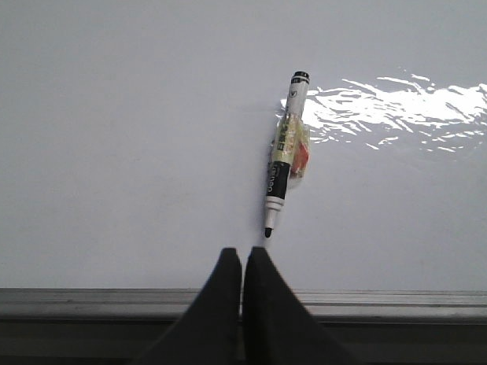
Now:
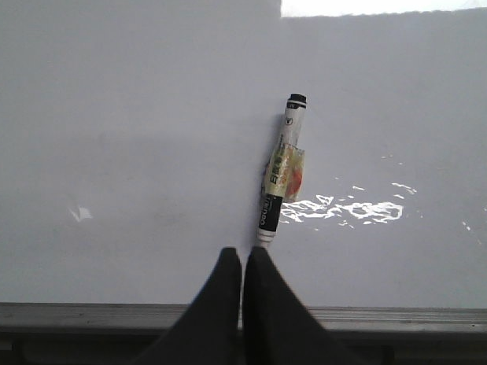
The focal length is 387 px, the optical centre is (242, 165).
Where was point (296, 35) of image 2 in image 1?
[296, 36]
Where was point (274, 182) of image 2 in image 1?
[281, 150]
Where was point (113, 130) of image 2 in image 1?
[123, 116]
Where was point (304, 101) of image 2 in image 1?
[307, 77]
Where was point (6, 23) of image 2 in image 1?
[36, 31]
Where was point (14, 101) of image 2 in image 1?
[32, 93]
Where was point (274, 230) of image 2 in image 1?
[282, 197]
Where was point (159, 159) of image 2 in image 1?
[166, 141]
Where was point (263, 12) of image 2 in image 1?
[265, 21]
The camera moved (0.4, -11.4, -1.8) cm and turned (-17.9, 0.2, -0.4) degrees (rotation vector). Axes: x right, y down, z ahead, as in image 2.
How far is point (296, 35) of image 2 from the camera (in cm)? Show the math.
Same point in image 1: (296, 36)
Lens distortion: small
With the camera's turn undone = (296, 36) rotated by (17.9, -0.2, 0.4) degrees = (306, -119)
Parallax in y = -119 - 35 = -154 px
Pixels from centre = -119 - 165 = -284 px
Depth = (focal length * move down - pixels from centre * move ahead) / parallax = (387 * (-11.4) - (-284) * (-1.8)) / (-154) = (-4411.8 - 511.2) / (-154) = -4923 / (-154) = 32.0 cm
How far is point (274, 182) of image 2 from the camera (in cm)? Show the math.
Same point in image 1: (281, 150)
Lens distortion: small
With the camera's turn undone = (281, 150) rotated by (17.9, -0.2, 0.4) degrees = (283, 24)
Parallax in y = 24 - 182 = -158 px
Pixels from centre = 24 - 165 = -141 px
Depth = (focal length * move down - pixels from centre * move ahead) / parallax = (387 * (-11.4) - (-141) * (-1.8)) / (-158) = (-4411.8 - 253.8) / (-158) = -4665.6 / (-158) = 29.5 cm
